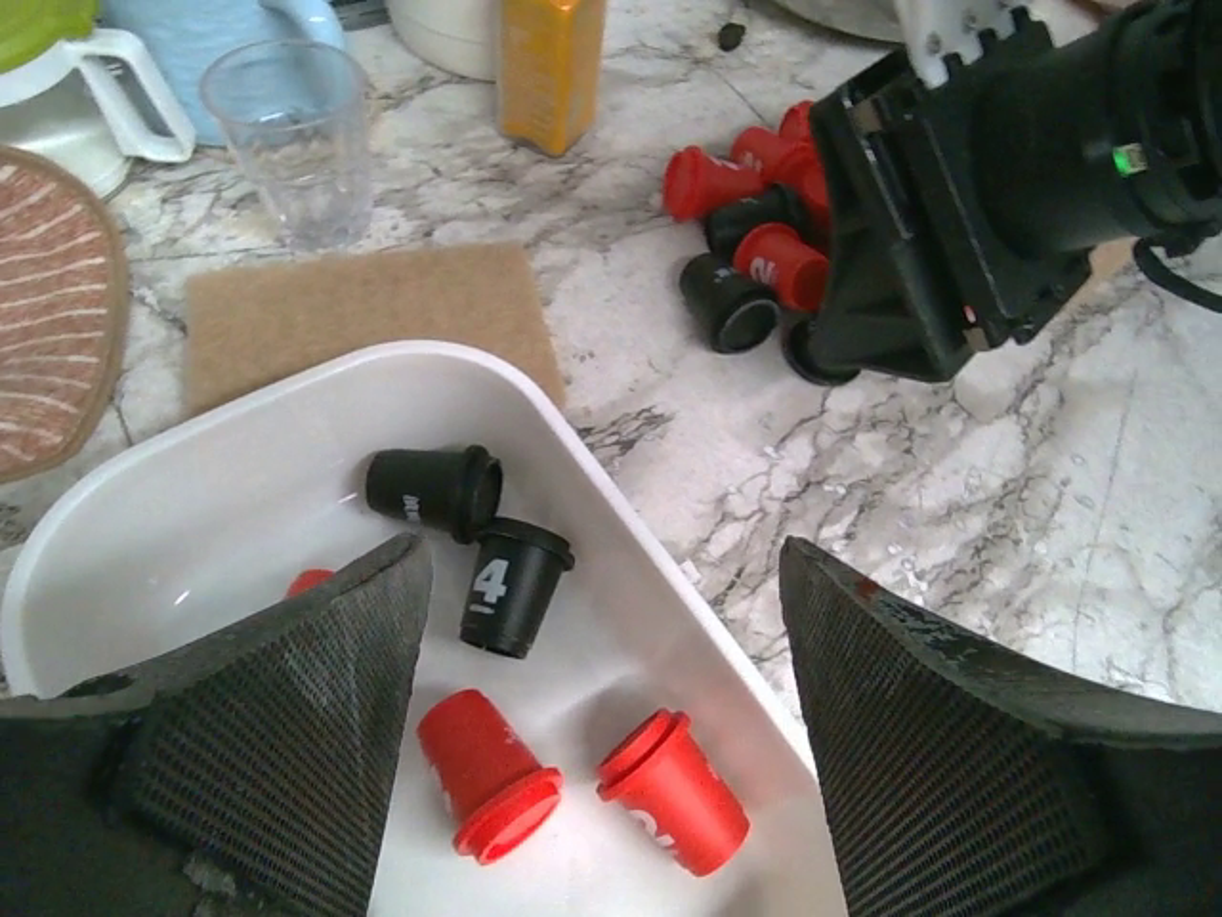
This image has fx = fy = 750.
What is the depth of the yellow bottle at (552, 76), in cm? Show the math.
Physical size ≈ 5.1 cm
Endpoints: (500, 74), (599, 79)
Size in pixels = √((599 - 500)² + (79 - 74)²) = 99 px
Distance from the camera = focal length · physical size / size in pixels = 750 · 5.1 / 99 = 38.6 cm
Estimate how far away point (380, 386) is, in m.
0.26
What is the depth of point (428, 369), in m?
0.25
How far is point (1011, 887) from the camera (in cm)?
6.7
